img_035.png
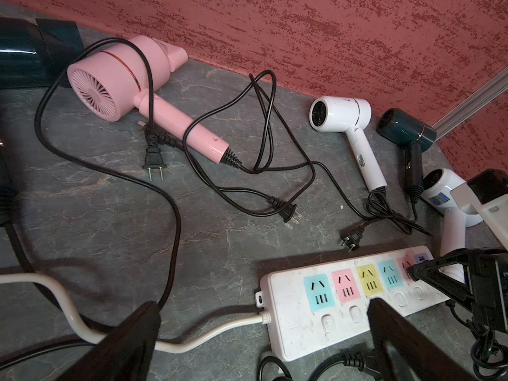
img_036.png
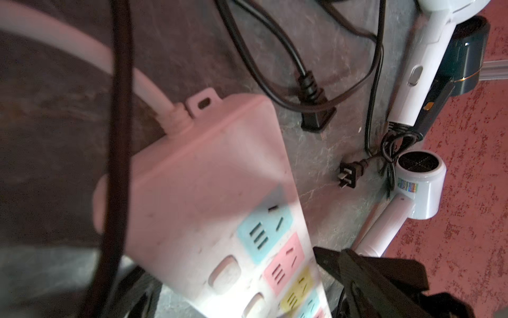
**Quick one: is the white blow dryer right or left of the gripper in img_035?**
Right.

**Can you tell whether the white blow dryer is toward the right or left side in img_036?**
Right.

